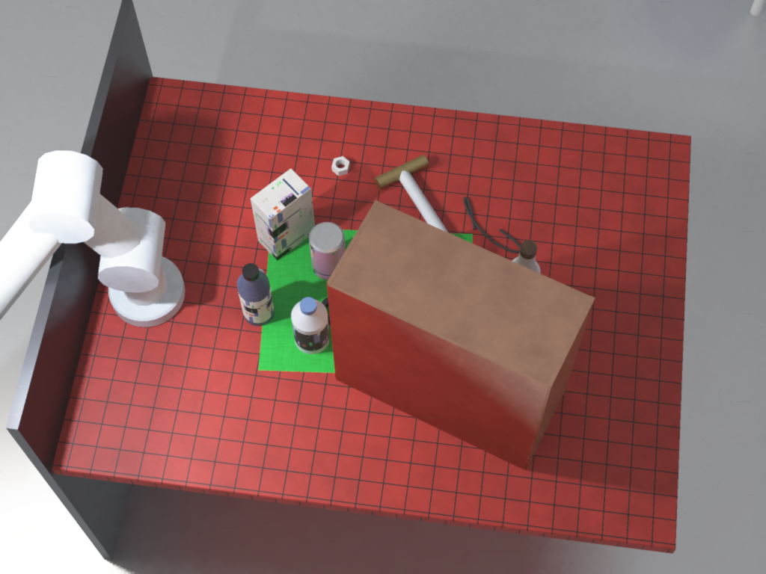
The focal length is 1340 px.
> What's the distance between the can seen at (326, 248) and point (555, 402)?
Around 0.51 m, point to point.
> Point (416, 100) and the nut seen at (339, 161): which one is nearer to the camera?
The nut seen at (339, 161) is nearer.
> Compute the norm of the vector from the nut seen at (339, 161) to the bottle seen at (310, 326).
Around 0.43 m, point to point.
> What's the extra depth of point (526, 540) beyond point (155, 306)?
0.46 m behind.
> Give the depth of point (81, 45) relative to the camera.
Roughly 3.57 m from the viewpoint.
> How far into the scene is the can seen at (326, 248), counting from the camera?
The camera is 2.47 m from the can seen at (326, 248).
